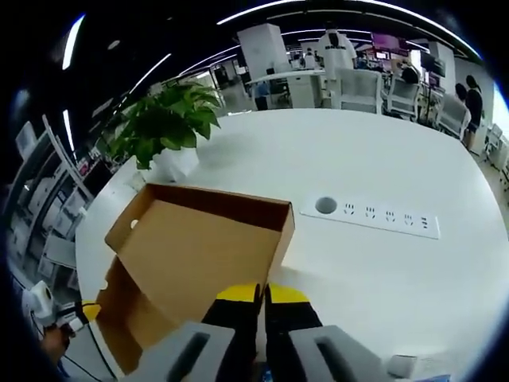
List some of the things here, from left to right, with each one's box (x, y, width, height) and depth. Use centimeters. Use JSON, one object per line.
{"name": "green potted plant", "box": [111, 83, 109, 98], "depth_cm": 35.8}
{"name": "white power strip", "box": [301, 196, 139, 44], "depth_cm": 26.5}
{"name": "white office chair", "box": [329, 68, 53, 46], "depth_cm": 123.9}

